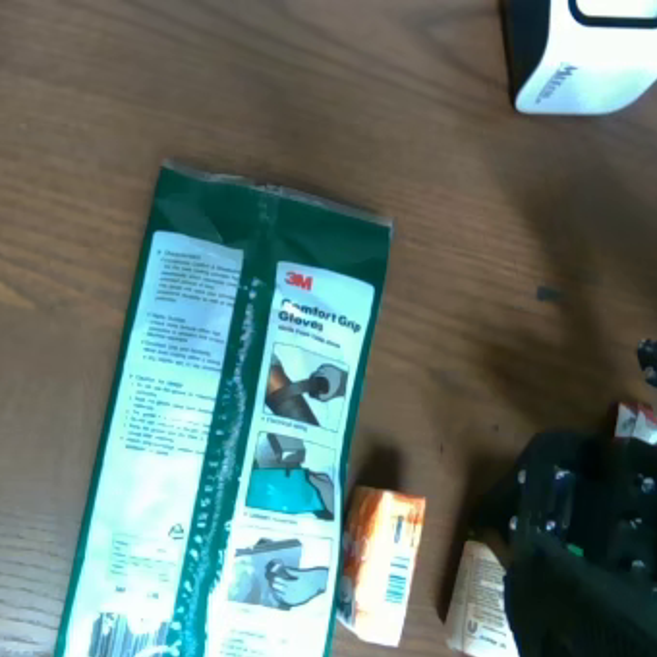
How far from the green glove package near x=199, y=607 is the small orange box near x=383, y=530? [inches] Tell me briefly. They're about 3.9 inches apart.
What is the true length of the small orange box, not its size in pixels? [inches] Tell me briefly. 2.9 inches.
